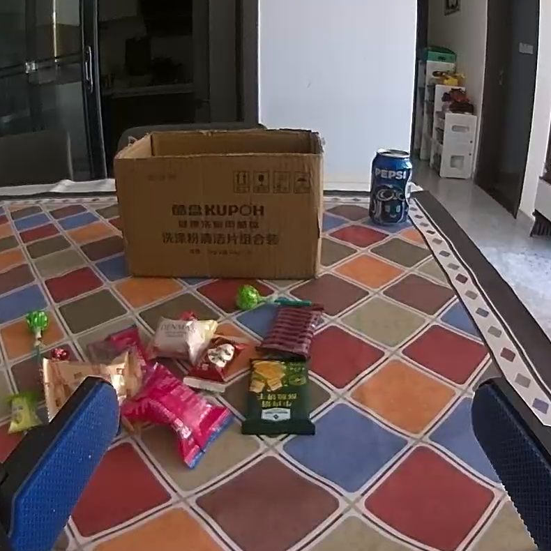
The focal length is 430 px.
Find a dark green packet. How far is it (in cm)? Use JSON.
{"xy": [280, 383], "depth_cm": 32.8}
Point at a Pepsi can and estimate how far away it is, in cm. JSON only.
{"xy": [392, 169], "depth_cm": 62.3}
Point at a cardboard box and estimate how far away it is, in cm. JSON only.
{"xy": [213, 204], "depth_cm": 45.7}
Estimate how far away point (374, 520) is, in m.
0.22
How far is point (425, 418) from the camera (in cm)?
30.4
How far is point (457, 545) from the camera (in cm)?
19.5
